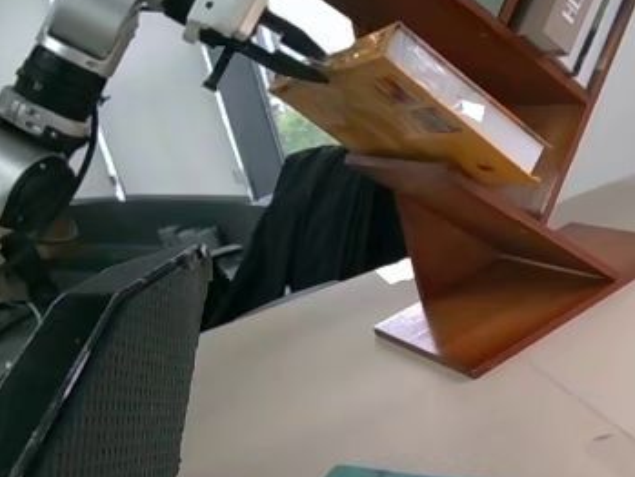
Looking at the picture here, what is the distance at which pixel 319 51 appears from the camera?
576mm

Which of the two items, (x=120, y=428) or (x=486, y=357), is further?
(x=486, y=357)

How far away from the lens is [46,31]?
52.5 cm

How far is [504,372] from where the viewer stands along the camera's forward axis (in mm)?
543

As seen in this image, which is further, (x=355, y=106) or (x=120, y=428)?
(x=355, y=106)

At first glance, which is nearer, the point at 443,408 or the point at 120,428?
the point at 120,428

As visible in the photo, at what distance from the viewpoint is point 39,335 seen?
0.075m

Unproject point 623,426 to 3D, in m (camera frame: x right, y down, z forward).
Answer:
(0.187, 0.116, 0.427)

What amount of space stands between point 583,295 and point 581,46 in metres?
0.214

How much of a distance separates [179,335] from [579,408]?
0.428 metres

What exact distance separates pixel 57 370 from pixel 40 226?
1.703 feet

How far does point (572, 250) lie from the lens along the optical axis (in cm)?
59.0

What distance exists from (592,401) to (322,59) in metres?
0.318

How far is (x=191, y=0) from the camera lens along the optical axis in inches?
20.66

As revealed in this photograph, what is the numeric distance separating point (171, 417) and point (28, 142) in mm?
491

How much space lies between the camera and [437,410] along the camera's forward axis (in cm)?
52.6

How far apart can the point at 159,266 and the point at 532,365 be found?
494 mm

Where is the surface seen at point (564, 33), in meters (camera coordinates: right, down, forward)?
(0.199, -0.165, 0.550)

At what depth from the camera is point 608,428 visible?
43.3cm

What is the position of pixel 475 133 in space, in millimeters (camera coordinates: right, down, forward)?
(114, -75, 503)

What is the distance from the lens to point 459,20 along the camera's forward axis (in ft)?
1.860
